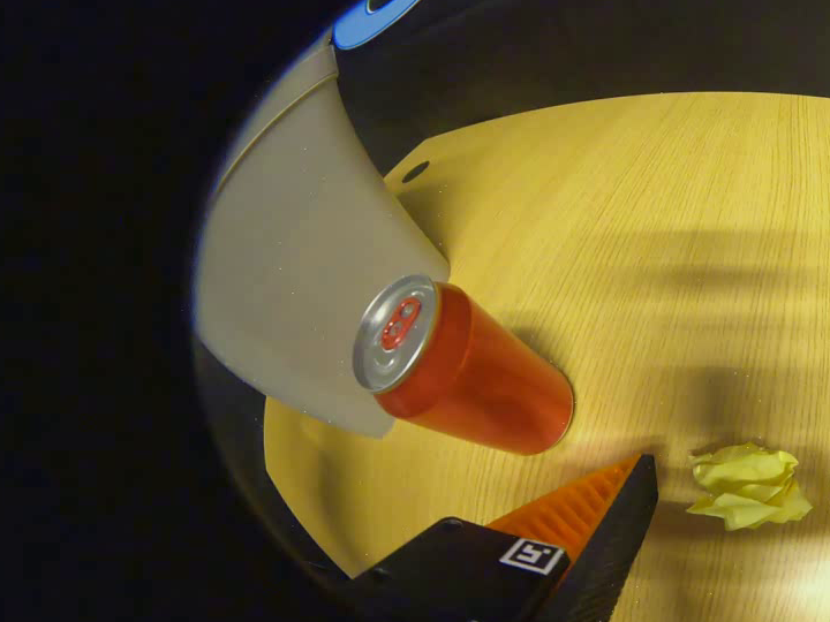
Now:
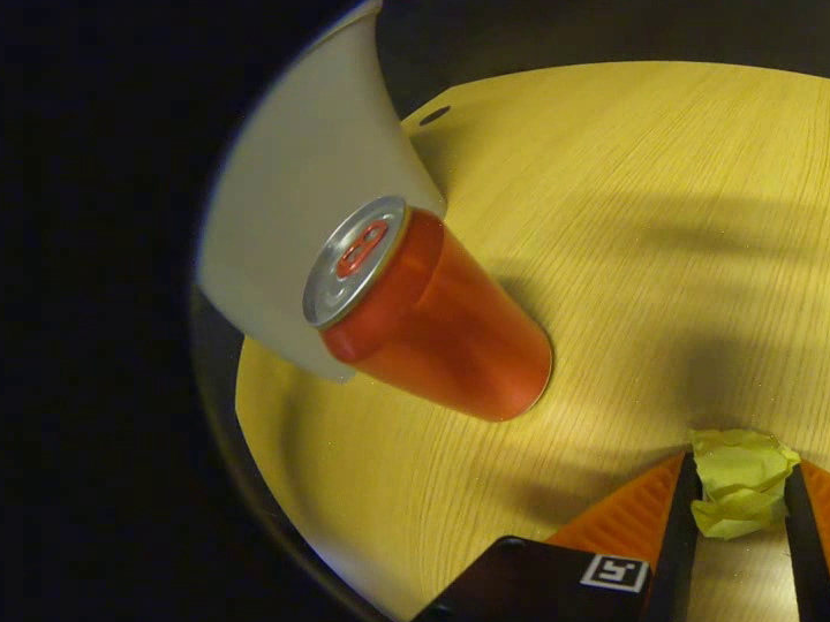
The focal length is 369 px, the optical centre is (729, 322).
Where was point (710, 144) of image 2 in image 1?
[683, 179]
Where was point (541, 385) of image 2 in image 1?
[567, 419]
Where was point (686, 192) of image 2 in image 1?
[668, 230]
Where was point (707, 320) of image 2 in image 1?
[702, 344]
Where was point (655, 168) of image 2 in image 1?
[636, 209]
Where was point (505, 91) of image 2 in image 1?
[482, 141]
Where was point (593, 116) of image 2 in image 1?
[571, 162]
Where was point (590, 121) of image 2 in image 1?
[569, 167]
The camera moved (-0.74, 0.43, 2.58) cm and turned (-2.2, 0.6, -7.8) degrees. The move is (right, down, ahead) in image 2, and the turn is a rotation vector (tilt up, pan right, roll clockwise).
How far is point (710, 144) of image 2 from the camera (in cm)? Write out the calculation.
Same point in image 1: (683, 179)
Lens distortion: too large to triangulate
Depth ~ 24.1 cm
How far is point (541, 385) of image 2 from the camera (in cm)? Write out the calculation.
Same point in image 1: (567, 419)
Lens distortion: too large to triangulate
Depth ~ 15.3 cm
